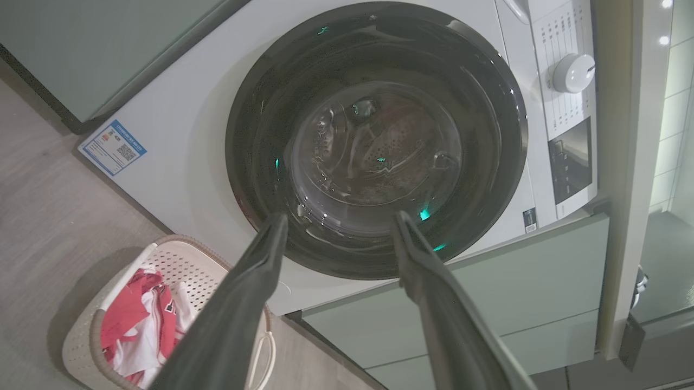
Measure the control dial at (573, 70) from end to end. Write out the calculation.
Real span ≈ 5.6 cm
Opposite edges: (571, 93), (575, 53)
Span in pixels = sqrt((575 - 571)^2 + (93 - 53)^2) = 40 px
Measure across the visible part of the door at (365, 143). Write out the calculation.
Real span ≈ 46.1 cm
Opposite edges: (231, 186), (519, 94)
Span in pixels = sqrt((519 - 231)^2 + (186 - 94)^2) = 302 px
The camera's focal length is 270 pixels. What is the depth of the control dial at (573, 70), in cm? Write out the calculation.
Distance = focal length * real span / span in pixels = 270 * 5.6 / 40 = 37.8 cm
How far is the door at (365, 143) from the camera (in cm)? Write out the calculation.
Distance = focal length * real span / span in pixels = 270 * 46.1 / 302 = 41.2 cm
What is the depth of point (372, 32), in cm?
33.2
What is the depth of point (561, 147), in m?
0.45
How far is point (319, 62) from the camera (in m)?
0.36
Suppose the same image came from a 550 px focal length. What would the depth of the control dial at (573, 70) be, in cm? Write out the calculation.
Distance = focal length * real span / span in pixels = 550 * 5.6 / 40 = 77.0 cm
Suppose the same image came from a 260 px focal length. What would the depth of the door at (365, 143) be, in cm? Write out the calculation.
Distance = focal length * real span / span in pixels = 260 * 46.1 / 302 = 39.7 cm
